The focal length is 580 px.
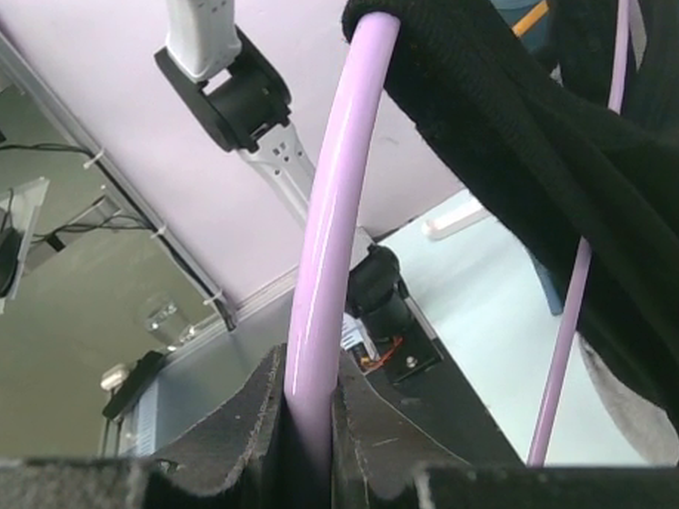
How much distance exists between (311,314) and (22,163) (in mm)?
940

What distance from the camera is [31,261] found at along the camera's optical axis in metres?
0.946

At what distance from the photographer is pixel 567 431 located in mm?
574

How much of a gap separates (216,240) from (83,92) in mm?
320

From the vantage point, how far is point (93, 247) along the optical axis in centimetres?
98.6

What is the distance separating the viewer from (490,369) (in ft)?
2.239

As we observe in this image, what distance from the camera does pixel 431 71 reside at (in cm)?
15.9

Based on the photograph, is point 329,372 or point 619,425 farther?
point 619,425

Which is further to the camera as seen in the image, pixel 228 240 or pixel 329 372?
pixel 228 240

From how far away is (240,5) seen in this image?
0.884 meters

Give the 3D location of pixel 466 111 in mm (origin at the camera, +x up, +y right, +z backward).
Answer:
(40, 36, -168)

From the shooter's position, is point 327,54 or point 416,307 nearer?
point 416,307

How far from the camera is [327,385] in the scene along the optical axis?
10.6 cm

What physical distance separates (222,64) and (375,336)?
404 mm

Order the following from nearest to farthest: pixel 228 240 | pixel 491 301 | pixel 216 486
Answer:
pixel 216 486 → pixel 491 301 → pixel 228 240

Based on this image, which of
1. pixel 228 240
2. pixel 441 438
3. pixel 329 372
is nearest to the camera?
pixel 329 372

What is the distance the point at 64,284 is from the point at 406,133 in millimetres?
666

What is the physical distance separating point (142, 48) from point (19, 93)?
0.194 meters

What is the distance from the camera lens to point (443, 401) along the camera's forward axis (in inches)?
26.72

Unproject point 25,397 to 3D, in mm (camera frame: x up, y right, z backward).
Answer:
(-293, -644, -1138)

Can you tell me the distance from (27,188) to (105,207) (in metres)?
0.143

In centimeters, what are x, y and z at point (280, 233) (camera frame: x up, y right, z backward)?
(3.8, -10.7, -103.6)

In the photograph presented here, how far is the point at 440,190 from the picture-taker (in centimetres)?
108.3
